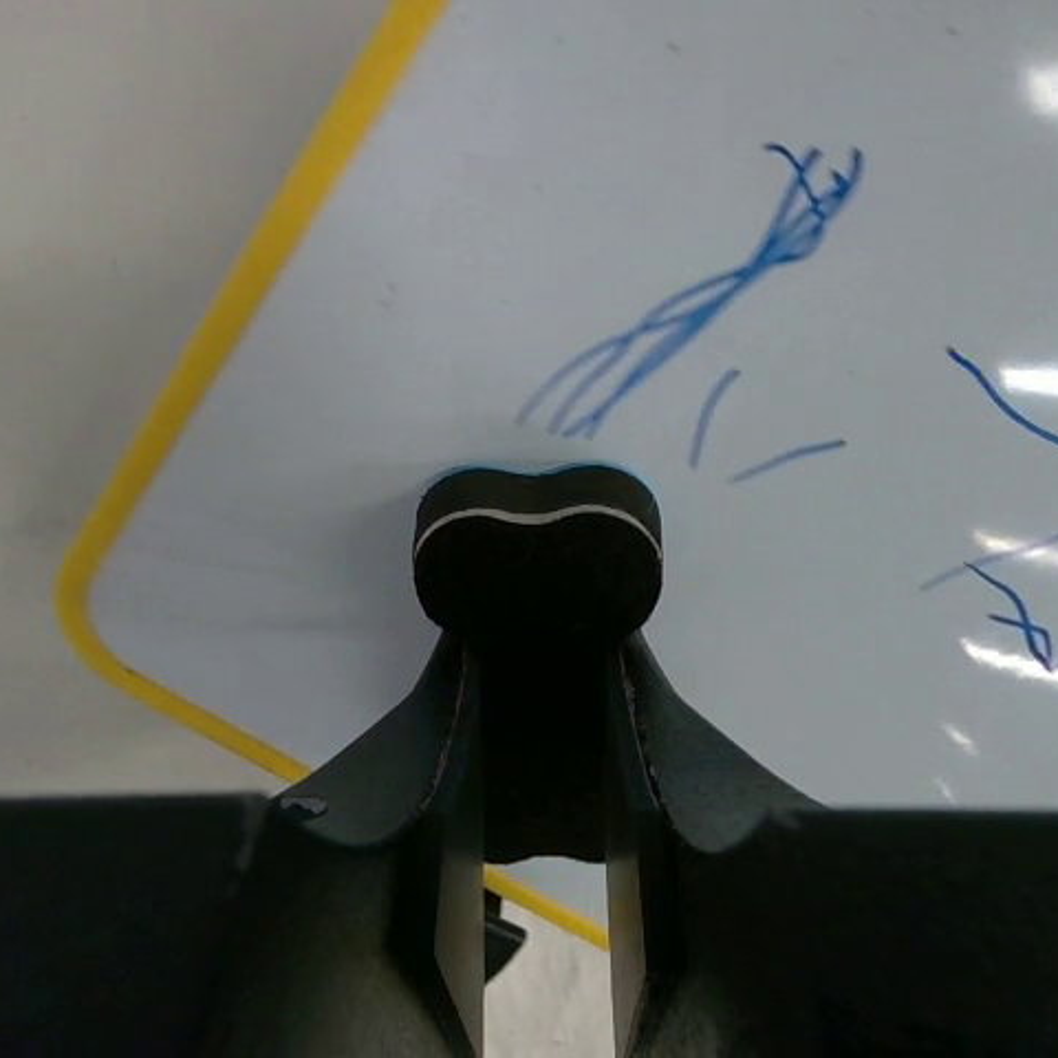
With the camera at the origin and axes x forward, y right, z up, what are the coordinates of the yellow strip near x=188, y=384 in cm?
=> 13.9, -6.0, 2.6
